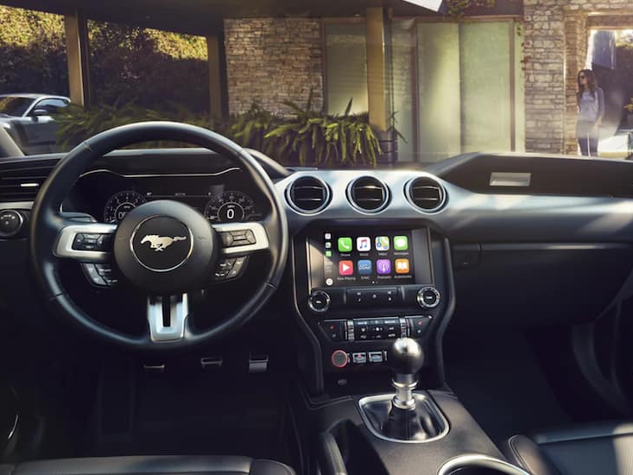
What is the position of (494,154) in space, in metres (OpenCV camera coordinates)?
(0.55, -0.26, 2.00)

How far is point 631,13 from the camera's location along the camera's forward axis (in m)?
9.80

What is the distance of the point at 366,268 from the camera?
187 centimetres

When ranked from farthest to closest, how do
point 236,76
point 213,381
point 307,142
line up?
point 236,76
point 307,142
point 213,381

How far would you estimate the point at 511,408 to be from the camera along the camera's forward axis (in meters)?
2.39

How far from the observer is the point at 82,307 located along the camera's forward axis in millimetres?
1733

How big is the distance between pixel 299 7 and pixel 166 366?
320 inches

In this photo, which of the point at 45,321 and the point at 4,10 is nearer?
the point at 45,321

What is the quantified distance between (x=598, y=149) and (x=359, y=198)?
27.4 feet

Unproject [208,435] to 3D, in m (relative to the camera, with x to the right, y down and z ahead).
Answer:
(-0.37, 0.68, 2.24)

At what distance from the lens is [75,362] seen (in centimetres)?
226

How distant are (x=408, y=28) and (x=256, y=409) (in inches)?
341

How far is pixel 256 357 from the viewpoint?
2.21 m

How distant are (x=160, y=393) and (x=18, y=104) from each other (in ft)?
10.4

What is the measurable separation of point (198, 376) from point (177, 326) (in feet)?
3.10

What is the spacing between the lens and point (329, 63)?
391 inches

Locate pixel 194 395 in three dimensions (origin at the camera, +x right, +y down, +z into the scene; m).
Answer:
(-0.43, 0.55, 2.30)

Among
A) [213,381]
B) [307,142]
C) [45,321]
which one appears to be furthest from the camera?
[307,142]

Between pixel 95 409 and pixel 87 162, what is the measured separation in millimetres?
1114

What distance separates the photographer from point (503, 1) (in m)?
9.78

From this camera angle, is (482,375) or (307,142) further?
(307,142)

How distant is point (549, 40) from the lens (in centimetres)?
984

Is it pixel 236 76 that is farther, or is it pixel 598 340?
pixel 236 76
